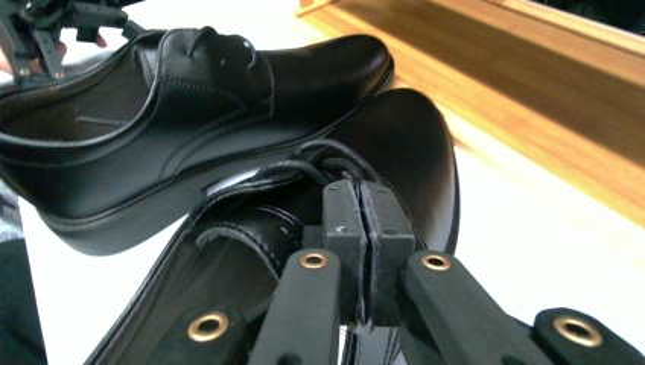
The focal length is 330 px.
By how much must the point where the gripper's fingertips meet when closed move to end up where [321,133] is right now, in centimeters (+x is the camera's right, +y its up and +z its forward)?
(-0.9, 4.4, 13.7)

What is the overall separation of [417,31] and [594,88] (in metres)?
0.176

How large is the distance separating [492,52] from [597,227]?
0.200 metres

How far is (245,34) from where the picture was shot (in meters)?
0.400

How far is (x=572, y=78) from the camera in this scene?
29.3cm

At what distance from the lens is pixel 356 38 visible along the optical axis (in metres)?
0.274

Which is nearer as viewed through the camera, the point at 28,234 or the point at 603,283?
the point at 603,283

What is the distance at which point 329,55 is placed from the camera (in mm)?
253

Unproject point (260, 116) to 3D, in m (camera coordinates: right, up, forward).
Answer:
(-0.040, 0.043, 0.215)

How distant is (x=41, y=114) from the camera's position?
18.0 cm

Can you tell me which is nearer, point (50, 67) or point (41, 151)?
point (41, 151)

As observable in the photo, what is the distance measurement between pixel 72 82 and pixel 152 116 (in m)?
0.063

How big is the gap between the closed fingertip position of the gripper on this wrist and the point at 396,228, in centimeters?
3.7

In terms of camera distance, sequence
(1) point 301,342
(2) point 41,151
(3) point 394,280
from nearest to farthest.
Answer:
1. (1) point 301,342
2. (3) point 394,280
3. (2) point 41,151

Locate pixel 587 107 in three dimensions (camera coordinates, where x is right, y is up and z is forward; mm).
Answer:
(219, 62, 270)

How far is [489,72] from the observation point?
12.18 inches

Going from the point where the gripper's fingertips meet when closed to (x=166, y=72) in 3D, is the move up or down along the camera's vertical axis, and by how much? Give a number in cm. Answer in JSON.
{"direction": "up", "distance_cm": 6.5}

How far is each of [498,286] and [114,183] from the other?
9.02 inches

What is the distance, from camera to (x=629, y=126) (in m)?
0.253

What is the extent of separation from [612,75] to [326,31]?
0.280 m

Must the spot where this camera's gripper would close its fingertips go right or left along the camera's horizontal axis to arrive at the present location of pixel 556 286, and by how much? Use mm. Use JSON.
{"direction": "right", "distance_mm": 124}

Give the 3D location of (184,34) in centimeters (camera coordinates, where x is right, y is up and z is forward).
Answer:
(-7.6, 8.2, 18.3)

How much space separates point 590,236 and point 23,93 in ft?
1.126

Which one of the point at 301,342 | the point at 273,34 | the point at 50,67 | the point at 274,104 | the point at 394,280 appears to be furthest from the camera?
the point at 273,34

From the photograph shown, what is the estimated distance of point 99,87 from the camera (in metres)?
0.195

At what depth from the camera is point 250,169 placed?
239mm

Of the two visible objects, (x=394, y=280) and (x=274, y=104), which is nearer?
(x=394, y=280)
